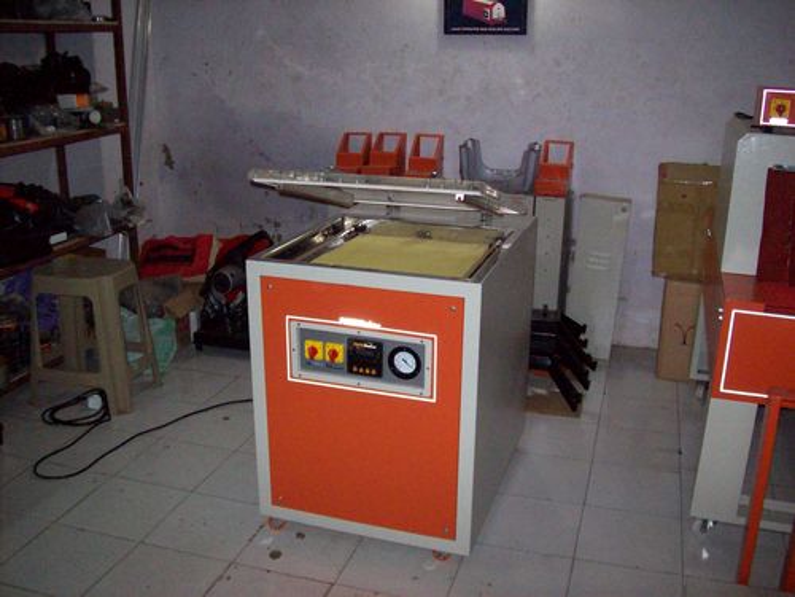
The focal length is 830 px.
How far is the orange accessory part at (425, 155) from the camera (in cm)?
352.7
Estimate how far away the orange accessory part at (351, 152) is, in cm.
361.9
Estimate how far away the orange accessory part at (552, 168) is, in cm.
337.5
